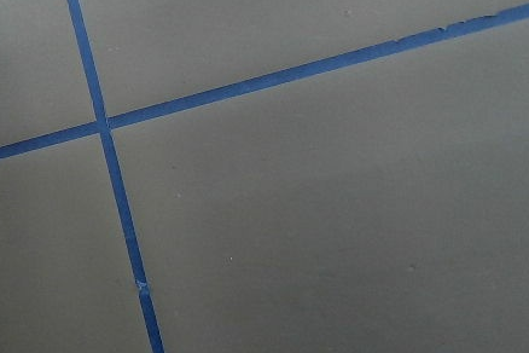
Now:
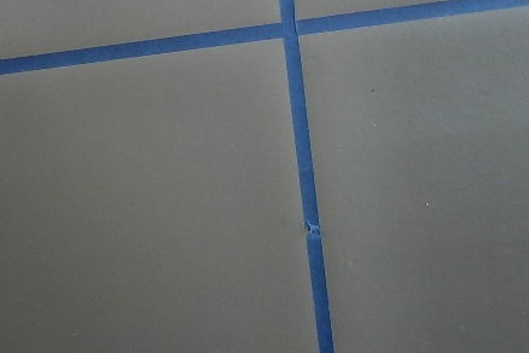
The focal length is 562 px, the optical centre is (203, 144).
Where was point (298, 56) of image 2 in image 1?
[112, 146]
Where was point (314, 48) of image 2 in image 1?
[124, 138]
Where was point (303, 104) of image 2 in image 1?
[121, 184]
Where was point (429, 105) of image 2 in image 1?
[221, 174]
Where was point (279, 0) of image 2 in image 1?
[92, 104]
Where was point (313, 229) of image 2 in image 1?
[142, 286]
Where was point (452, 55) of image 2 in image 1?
[233, 130]
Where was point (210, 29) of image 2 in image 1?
[44, 133]
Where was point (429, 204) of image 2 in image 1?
[233, 258]
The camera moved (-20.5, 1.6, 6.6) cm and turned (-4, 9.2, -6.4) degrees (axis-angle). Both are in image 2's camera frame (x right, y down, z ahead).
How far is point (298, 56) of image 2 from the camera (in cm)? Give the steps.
Match in image 1: (112, 146)
Lens distortion: small
Corrected for the turn = (112, 146) rotated by (4, -9.2, 6.4) degrees = (18, 90)
Parallax in x = 18 - 298 = -280 px
Pixels from centre = 18 - 203 = -185 px
Depth = (focal length * move right - pixels from centre * move ahead) / parallax = (562 * (-20.5) - (-185) * 6.6) / (-280) = (-11521 - (-1221)) / (-280) = -10300 / (-280) = 36.8 cm
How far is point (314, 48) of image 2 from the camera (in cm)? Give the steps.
Match in image 1: (124, 138)
Lens distortion: small
Corrected for the turn = (124, 138) rotated by (4, -9.2, 6.4) degrees = (32, 83)
Parallax in x = 32 - 314 = -282 px
Pixels from centre = 32 - 203 = -171 px
Depth = (focal length * move right - pixels from centre * move ahead) / parallax = (562 * (-20.5) - (-171) * 6.6) / (-282) = (-11521 - (-1128.6)) / (-282) = -10392.4 / (-282) = 36.9 cm
